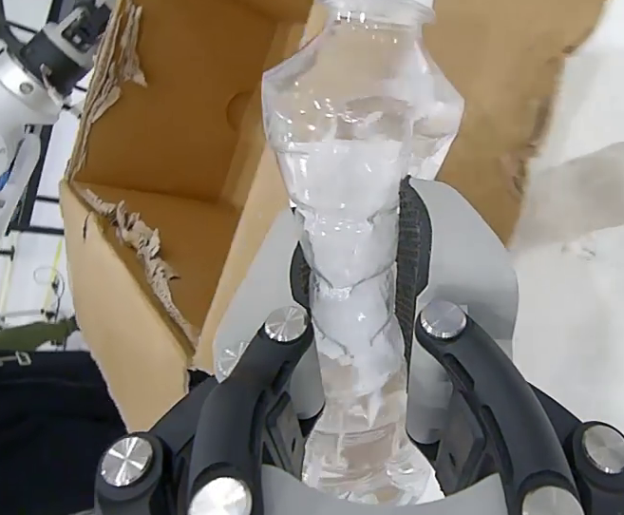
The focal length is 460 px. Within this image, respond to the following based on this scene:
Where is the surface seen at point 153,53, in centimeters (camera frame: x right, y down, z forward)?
(-15.2, -19.0, 44.7)

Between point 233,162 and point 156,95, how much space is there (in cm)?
10.6

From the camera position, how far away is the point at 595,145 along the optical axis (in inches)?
9.61

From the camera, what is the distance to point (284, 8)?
42.5 cm

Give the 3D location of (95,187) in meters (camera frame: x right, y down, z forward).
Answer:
(-0.199, -0.064, 0.461)

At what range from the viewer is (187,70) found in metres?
0.471

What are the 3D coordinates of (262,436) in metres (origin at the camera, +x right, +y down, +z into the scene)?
(-0.008, 0.028, 0.079)

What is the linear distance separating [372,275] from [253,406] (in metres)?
0.043

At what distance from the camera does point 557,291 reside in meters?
0.260

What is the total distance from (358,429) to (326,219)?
0.055 metres

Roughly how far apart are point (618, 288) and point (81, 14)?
1.680 feet

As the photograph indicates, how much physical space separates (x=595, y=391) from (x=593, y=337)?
3.0cm

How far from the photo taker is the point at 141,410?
1.046 feet

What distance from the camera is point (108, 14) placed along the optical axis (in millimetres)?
446

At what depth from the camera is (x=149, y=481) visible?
7.7cm

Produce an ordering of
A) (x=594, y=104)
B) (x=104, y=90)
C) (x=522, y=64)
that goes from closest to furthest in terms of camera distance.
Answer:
(x=522, y=64)
(x=594, y=104)
(x=104, y=90)

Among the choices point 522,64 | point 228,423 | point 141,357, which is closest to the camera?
point 228,423

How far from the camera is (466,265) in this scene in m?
0.094

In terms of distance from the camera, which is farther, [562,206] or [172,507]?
[562,206]

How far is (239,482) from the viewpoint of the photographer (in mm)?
67

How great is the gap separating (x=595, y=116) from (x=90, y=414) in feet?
3.379

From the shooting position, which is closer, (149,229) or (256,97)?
(149,229)

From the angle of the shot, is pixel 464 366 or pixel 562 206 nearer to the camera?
pixel 464 366
